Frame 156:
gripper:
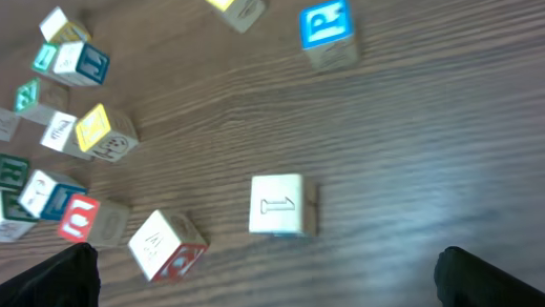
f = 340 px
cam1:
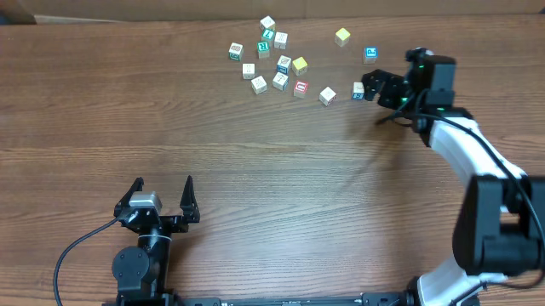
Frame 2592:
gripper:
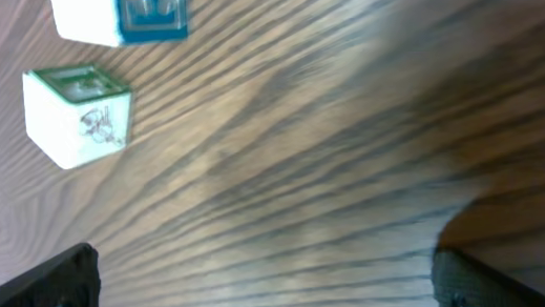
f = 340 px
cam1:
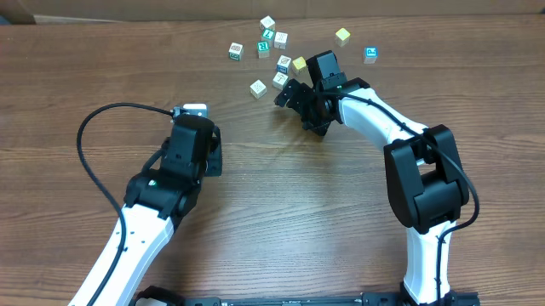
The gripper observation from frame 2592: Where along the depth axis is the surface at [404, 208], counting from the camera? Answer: About 9.8 centimeters.
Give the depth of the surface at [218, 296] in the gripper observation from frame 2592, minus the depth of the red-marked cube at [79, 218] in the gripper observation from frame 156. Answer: -7.2 centimeters.
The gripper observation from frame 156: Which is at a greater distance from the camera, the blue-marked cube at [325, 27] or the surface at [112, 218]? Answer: The surface at [112, 218].
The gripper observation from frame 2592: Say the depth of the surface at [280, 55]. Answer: About 10.3 centimeters.
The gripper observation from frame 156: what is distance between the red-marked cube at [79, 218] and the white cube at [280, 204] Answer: About 15.0 centimeters.
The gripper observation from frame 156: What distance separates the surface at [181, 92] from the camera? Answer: About 27.5 centimeters.
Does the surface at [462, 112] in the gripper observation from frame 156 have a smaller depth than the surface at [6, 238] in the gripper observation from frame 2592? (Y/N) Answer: Y.
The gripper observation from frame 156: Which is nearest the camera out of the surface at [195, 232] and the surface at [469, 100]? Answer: The surface at [469, 100].
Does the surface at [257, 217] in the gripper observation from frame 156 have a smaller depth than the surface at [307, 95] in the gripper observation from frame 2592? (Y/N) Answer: N.
